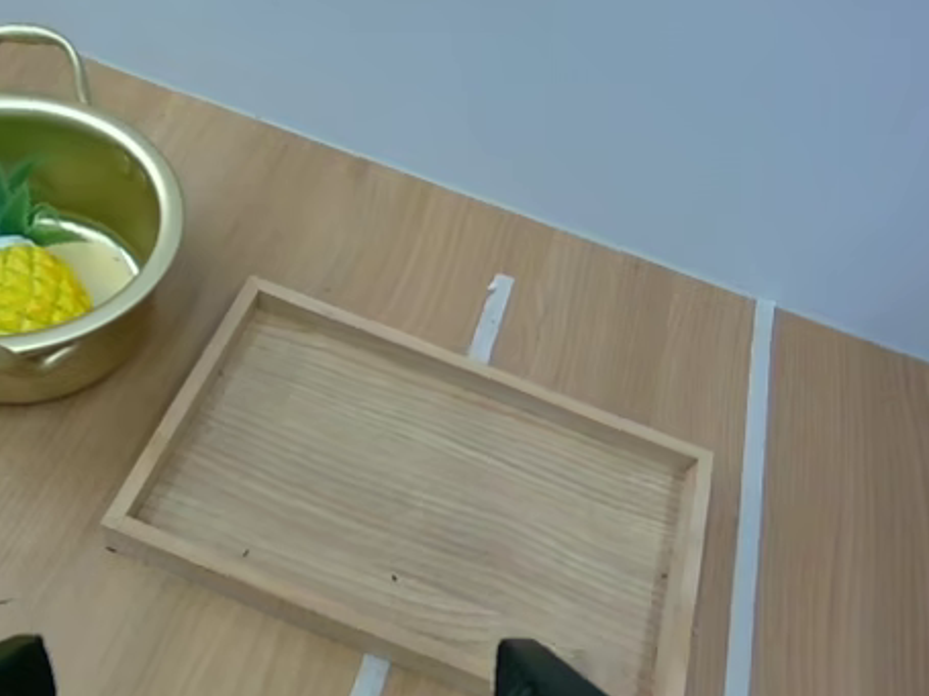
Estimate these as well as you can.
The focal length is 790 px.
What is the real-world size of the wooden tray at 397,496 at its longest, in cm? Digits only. 25.8
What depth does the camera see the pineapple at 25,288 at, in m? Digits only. 0.354
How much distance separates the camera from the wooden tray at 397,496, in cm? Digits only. 38.5
